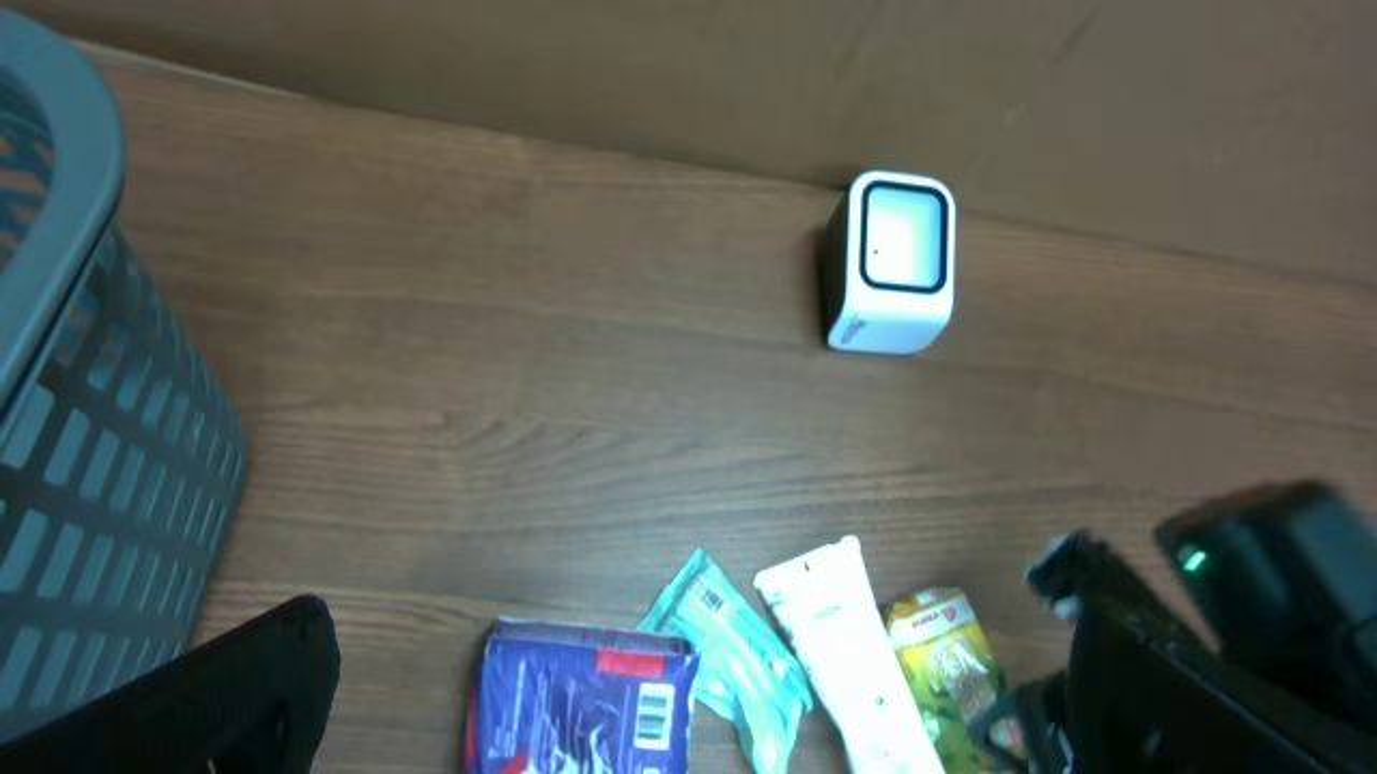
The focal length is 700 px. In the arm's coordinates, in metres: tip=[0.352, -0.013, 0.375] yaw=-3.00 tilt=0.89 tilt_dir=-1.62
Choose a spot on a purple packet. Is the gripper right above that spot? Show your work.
Purple packet: at (581, 710)
Spot straight below the gripper: (558, 676)
Error right in the image ≈ 0.014 m
Error up in the image ≈ -0.017 m
Image right, in the arm's axes = (cos(yaw), sin(yaw)) = (cos(-3.00), sin(-3.00)) = (-0.990, -0.141)
Image up, in the arm's axes = (-sin(yaw), cos(yaw)) = (0.141, -0.990)
Move = error right × image right + error up × image up = 0.014 × (-0.990, -0.141) + (-0.017) × (0.141, -0.990) = (-0.016, 0.015) m
Target = tip + move = (0.352, -0.013) + (-0.016, 0.015) = (0.336, 0.002) m
Length of the move = √((-0.016)² + 0.015²) = 0.022 m
Lined up (within 0.02 m)? 0.022 ≥ 0.02, so no
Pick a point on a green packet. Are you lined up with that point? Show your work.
Green packet: at (754, 680)
Spot straight below the gripper: (558, 676)
Error right in the image ≈ 0.122 m
Error up in the image ≈ 0.000 m
Image right, in the arm's axes = (cos(yaw), sin(yaw)) = (cos(-3.00), sin(-3.00)) = (-0.990, -0.141)
Image up, in the arm's axes = (-sin(yaw), cos(yaw)) = (0.141, -0.990)
Move = error right × image right + error up × image up = 0.122 × (-0.990, -0.141) + 0.000 × (0.141, -0.990) = (-0.121, -0.017) m
Target = tip + move = (0.352, -0.013) + (-0.121, -0.017) = (0.231, -0.030) m
Length of the move = √((-0.121)² + (-0.017)²) = 0.122 m
Lined up (within 0.02 m)? 0.122 ≥ 0.02, so no
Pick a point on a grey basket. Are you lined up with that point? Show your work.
Grey basket: at (121, 431)
Spot straight below the gripper: (558, 676)
Error right in the image ≈ -0.188 m
Error up in the image ≈ 0.087 m
Image right, in the arm's axes = (cos(yaw), sin(yaw)) = (cos(-3.00), sin(-3.00)) = (-0.990, -0.141)
Image up, in the arm's axes = (-sin(yaw), cos(yaw)) = (0.141, -0.990)
Move = error right × image right + error up × image up = -0.188 × (-0.990, -0.141) + 0.087 × (0.141, -0.990) = (0.198, -0.060) m
Target = tip + move = (0.352, -0.013) + (0.198, -0.060) = (0.550, -0.073) m
Length of the move = √(0.198² + (-0.060)²) = 0.207 m
Lined up (within 0.02 m)? 0.207 ≥ 0.02, so no
